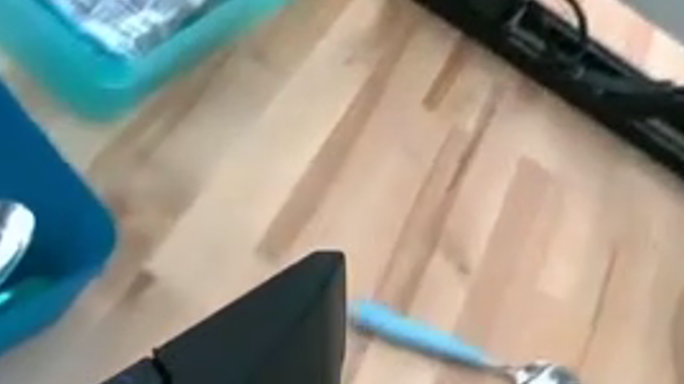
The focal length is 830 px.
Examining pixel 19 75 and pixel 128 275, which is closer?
pixel 128 275

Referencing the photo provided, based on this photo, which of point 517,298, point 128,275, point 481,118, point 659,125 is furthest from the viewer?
point 659,125

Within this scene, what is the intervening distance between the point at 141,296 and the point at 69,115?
0.118 metres

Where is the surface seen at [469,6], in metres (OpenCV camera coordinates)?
(0.104, -0.151, 0.658)

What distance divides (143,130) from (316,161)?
0.108 metres

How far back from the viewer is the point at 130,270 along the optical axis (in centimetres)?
46.6

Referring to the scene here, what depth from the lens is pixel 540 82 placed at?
670mm

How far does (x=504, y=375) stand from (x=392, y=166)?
0.158 meters

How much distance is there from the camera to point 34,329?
16.58 inches

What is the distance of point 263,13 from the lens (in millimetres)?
585

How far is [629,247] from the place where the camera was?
609mm

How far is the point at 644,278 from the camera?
60.0 cm

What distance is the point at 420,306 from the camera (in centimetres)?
51.7

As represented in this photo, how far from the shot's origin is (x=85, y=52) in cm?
45.4

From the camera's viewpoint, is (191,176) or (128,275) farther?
(191,176)

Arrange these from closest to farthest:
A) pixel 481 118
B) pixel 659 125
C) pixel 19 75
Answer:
1. pixel 19 75
2. pixel 481 118
3. pixel 659 125

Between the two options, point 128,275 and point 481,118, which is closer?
point 128,275

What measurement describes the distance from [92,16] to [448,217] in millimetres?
255

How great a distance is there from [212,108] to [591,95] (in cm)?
31.2

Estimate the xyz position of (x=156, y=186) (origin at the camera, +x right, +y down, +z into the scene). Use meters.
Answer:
(-0.104, -0.004, 0.497)

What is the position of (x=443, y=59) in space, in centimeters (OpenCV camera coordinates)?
(8.2, -10.5, 64.5)

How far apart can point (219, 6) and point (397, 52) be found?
17.7cm

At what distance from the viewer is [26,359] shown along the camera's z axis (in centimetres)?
42.5
